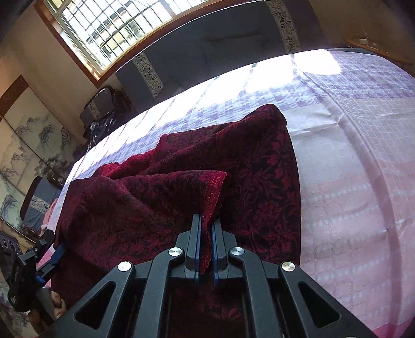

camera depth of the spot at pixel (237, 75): 12in
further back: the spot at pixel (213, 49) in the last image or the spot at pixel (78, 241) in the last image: The spot at pixel (213, 49) in the last image
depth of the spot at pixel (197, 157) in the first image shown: 6in
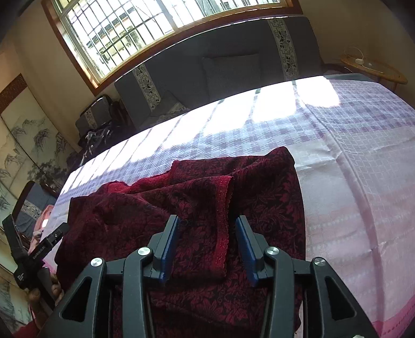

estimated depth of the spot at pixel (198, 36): 32in
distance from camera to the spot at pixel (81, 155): 49in
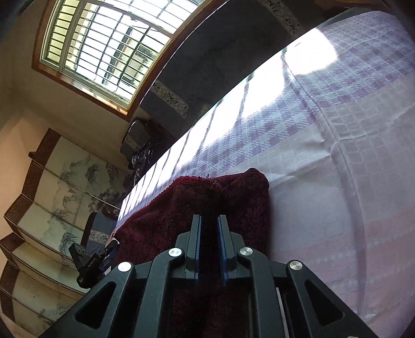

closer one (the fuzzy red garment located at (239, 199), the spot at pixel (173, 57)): The fuzzy red garment located at (239, 199)
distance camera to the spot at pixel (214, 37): 30in
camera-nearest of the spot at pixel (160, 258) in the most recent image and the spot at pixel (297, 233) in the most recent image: The spot at pixel (160, 258) in the most recent image
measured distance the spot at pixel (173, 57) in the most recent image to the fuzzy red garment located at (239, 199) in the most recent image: 45in
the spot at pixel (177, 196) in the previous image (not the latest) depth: 7in
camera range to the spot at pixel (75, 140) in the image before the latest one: 60in
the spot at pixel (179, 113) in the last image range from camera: 50in
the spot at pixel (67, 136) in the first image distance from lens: 57in
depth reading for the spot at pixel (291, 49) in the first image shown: 29in
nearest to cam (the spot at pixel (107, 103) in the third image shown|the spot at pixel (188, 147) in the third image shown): The spot at pixel (188, 147) in the third image shown
